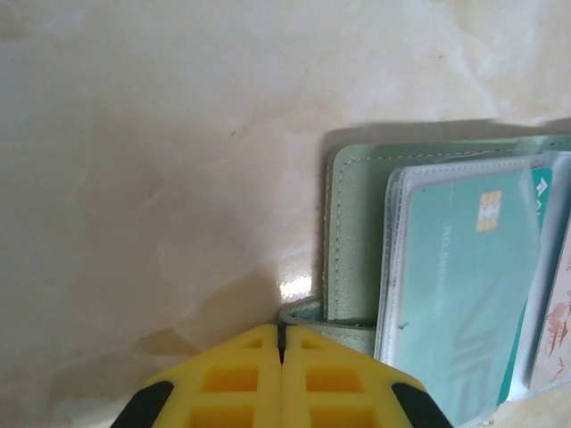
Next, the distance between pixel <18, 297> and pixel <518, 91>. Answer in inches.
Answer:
5.5 in
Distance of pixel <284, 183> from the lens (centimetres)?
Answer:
8.5 cm
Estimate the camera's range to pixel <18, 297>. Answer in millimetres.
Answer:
70 mm
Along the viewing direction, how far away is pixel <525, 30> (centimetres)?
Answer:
9.9 cm
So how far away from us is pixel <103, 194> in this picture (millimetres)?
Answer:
71 mm
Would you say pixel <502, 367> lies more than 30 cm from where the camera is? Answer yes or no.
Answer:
no
